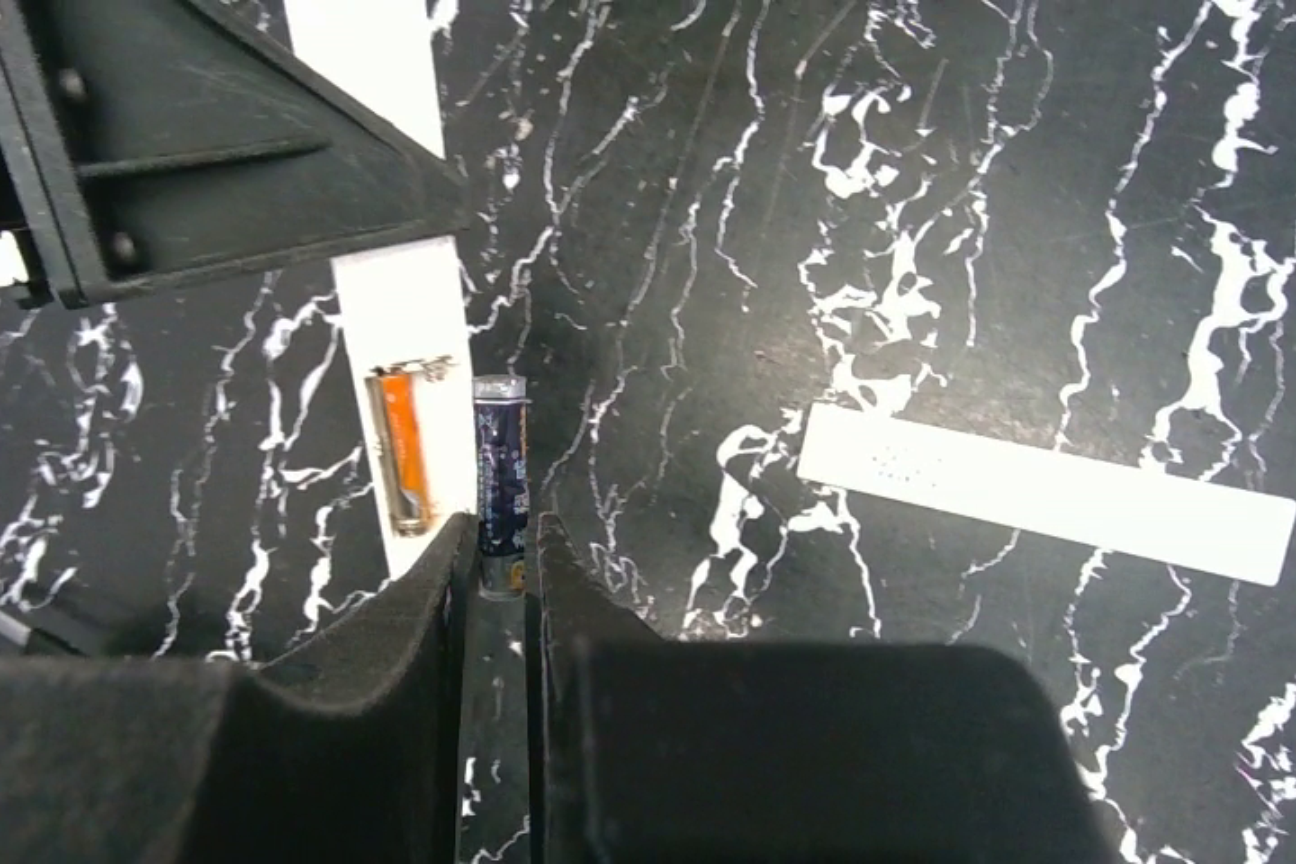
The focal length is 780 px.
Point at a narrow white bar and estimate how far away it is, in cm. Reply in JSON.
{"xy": [1149, 513], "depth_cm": 26.0}
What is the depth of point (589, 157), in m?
0.322
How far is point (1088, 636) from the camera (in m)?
0.266
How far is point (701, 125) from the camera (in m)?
0.309
